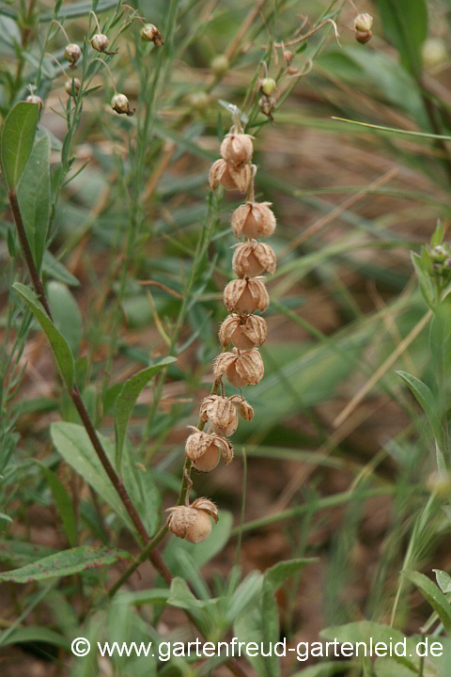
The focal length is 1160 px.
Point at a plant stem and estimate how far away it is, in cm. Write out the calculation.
Location: (81, 405)
Opposite edges: (7, 194), (168, 583)
Size in the image = √((168 − 7)² + (583 − 194)²) = 421 px
Real size ≈ 9.6 cm
Distance from the camera = focal length × real size / size in the image = 1160 × 9.6 / 421 = 26.5 cm
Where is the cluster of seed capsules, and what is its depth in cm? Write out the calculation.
Location: (231, 334)
Opposite edges: (197, 541), (239, 123)
Size in the image = √((239 − 197)² + (541 − 123)²) = 420 px
Real size ≈ 8.6 cm
Distance from the camera = focal length × real size / size in the image = 1160 × 8.6 / 420 = 23.8 cm
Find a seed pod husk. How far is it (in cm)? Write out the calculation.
Location: (193, 520)
Opposite edges: (168, 528), (217, 511)
Size in the image = √((217 − 168)² + (528 − 511)²) = 52 px
Real size ≈ 1.1 cm
Distance from the camera = focal length × real size / size in the image = 1160 × 1.1 / 52 = 24.5 cm
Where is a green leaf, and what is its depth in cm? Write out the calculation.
Location: (36, 198)
Opposite edges: (38, 270), (42, 136)
Size in the image = √((42 − 38)² + (270 − 136)²) = 134 px
Real size ≈ 3.0 cm
Distance from the camera = focal length × real size / size in the image = 1160 × 3.0 / 134 = 26.0 cm
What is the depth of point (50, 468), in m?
0.327
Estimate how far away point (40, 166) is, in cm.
26.4
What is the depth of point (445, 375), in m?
0.251
